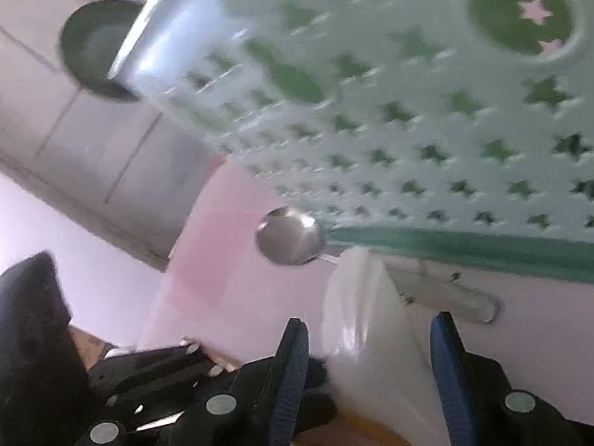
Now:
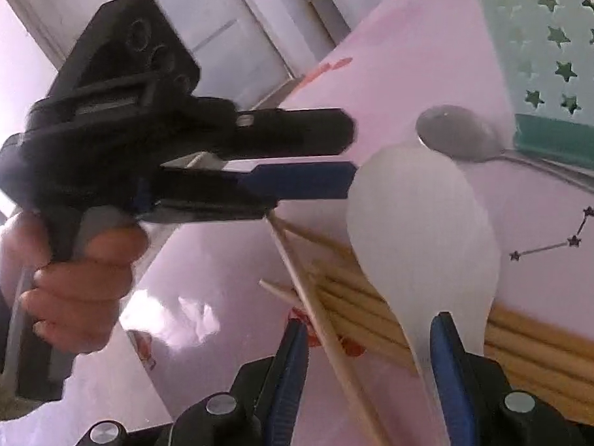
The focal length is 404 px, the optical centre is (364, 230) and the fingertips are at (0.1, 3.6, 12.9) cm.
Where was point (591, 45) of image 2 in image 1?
[303, 170]
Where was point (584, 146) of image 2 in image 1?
[370, 239]
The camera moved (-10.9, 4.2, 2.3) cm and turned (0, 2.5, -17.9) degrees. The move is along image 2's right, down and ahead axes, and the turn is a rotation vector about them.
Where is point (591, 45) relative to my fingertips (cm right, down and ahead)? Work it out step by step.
In image 1: (303, 170)
Lens distortion: too large to triangulate
Depth by eye ~ 12.7 cm
Right of the camera ~ 8.9 cm
Down from the camera ~ -7.2 cm
Offset = (right, down, depth) - fingertips = (8.9, -7.2, 12.7) - (0.1, 3.6, 12.9) = (8.8, -10.8, -0.2) cm
Would the fingertips close on that exact spot? no
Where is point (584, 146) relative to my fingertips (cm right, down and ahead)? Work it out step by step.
In image 1: (370, 239)
Lens distortion: too large to triangulate
Depth by eye ~ 16.5 cm
Right of the camera ~ 10.3 cm
Down from the camera ~ -3.9 cm
Offset = (right, down, depth) - fingertips = (10.3, -3.9, 16.5) - (0.1, 3.6, 12.9) = (10.2, -7.5, 3.6) cm
Would the fingertips close on that exact spot? no
